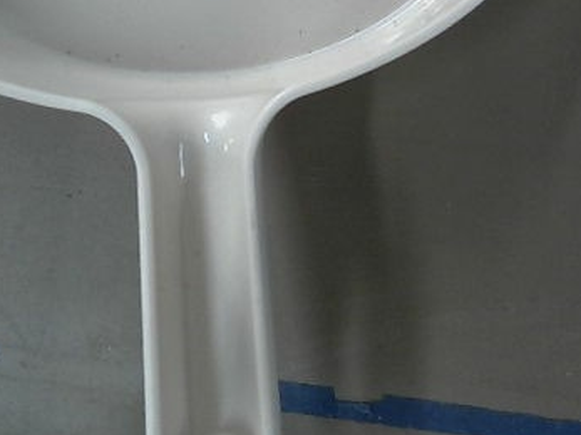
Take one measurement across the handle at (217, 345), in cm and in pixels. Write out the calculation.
Actual size ≈ 2.9 cm
Edge pixels: (145, 349), (272, 343)
Size in the image = √((272 − 145)² + (349 − 343)²) = 127 px
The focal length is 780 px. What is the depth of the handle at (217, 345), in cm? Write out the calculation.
Depth = focal length × actual size / size in the image = 780 × 2.9 / 127 = 17.8 cm
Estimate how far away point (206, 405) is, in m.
0.180
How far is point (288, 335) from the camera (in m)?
0.253
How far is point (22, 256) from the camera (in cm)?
25.4
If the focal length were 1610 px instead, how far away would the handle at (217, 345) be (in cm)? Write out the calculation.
Depth = focal length × actual size / size in the image = 1610 × 2.9 / 127 = 36.8 cm
